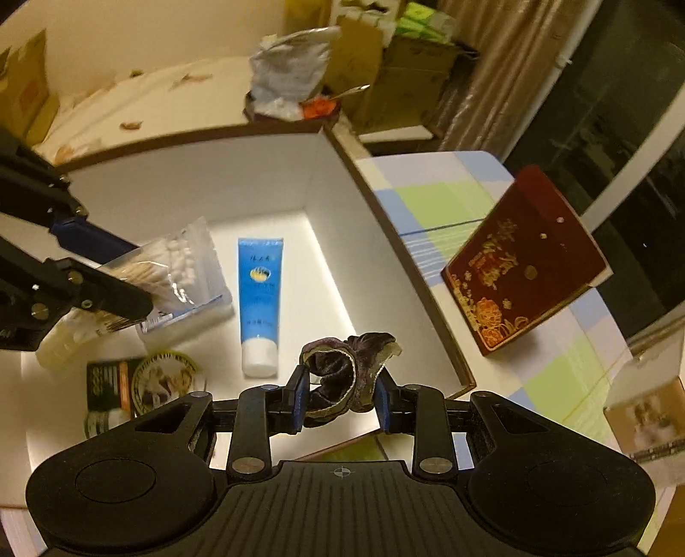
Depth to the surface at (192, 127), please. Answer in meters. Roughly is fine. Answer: 0.80 m from the camera.
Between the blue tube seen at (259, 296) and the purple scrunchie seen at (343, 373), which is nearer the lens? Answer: the purple scrunchie
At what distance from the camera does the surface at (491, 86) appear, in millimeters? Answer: It's about 1063 mm away.
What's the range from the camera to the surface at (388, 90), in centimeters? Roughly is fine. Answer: The depth is 90 cm.
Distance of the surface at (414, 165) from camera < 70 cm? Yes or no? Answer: yes
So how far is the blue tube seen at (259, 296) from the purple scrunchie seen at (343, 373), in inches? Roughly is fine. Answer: Somewhere around 6 in.
